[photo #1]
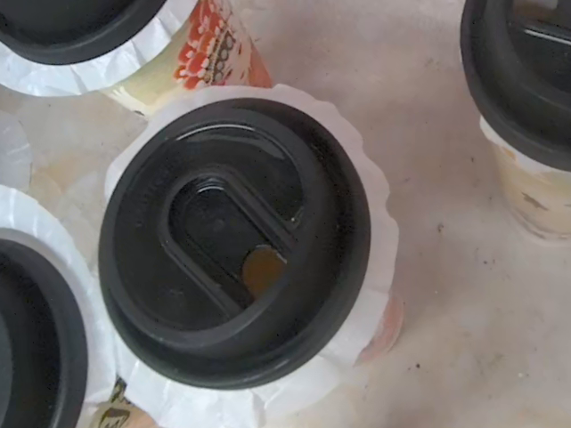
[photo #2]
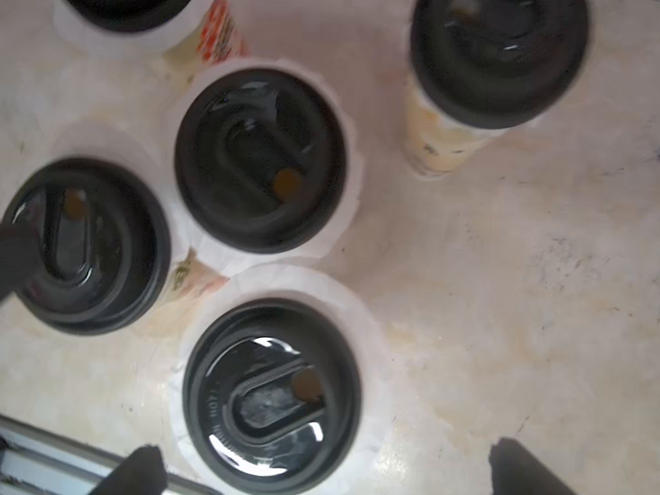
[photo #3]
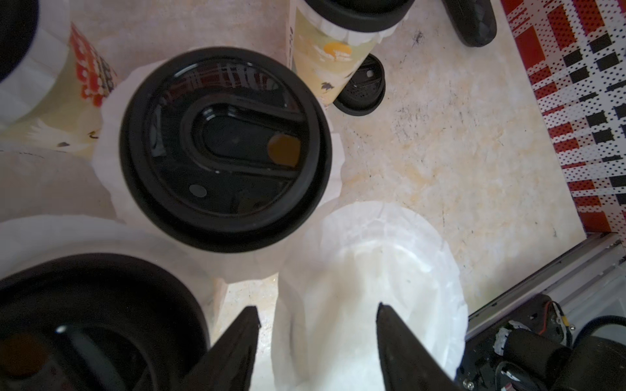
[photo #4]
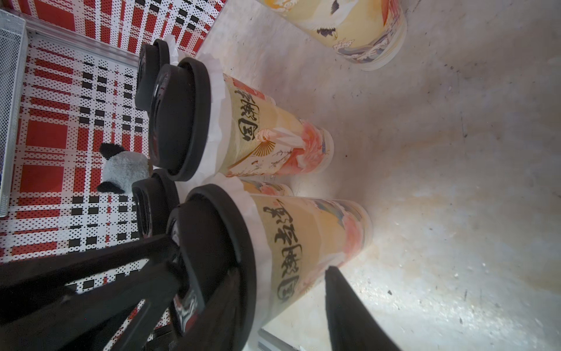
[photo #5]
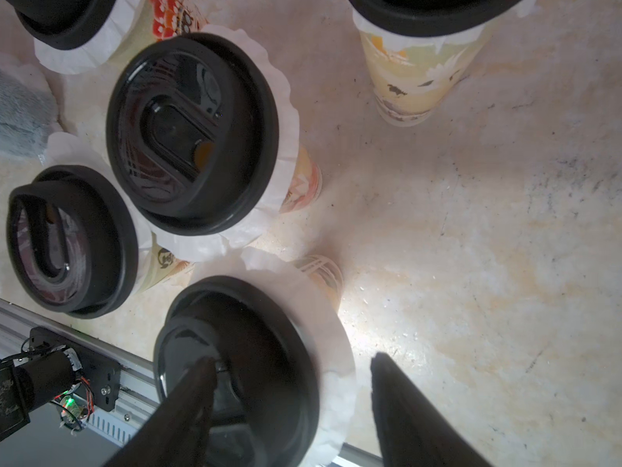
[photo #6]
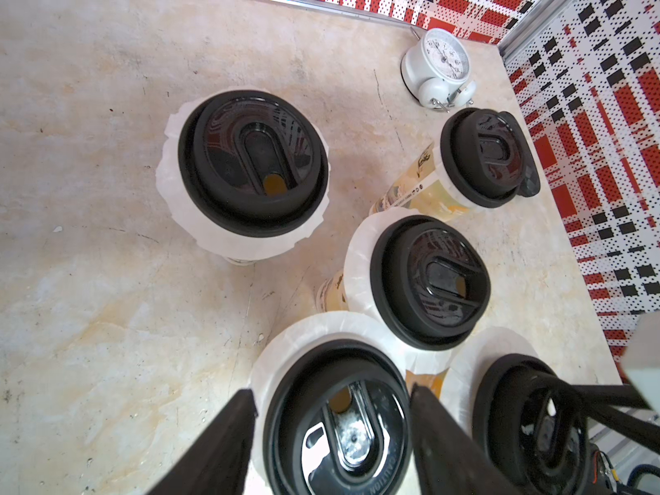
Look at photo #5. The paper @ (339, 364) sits 11.8 centimetres from the camera.
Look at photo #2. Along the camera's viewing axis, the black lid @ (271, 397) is 17.3 centimetres out.
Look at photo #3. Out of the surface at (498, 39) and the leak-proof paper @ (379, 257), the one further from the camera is the surface at (498, 39).
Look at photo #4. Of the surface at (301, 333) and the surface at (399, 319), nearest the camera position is the surface at (399, 319).
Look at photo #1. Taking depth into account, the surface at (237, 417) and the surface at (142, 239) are 6.0 centimetres apart.
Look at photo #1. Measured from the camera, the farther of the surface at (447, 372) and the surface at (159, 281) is the surface at (447, 372).
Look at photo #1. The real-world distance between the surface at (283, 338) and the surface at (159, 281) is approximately 4.1 centimetres.
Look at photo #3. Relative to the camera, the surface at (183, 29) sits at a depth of 27.1 centimetres.
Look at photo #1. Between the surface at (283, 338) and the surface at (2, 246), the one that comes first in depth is the surface at (283, 338).
